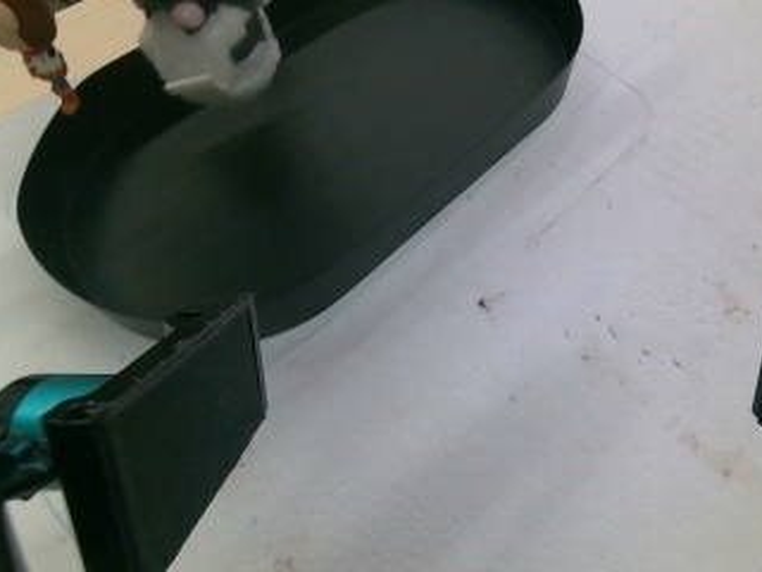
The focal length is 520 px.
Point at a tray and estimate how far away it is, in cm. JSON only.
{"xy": [310, 179], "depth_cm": 25.3}
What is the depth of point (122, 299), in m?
0.217
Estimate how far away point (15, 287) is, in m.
0.220
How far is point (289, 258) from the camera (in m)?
0.233
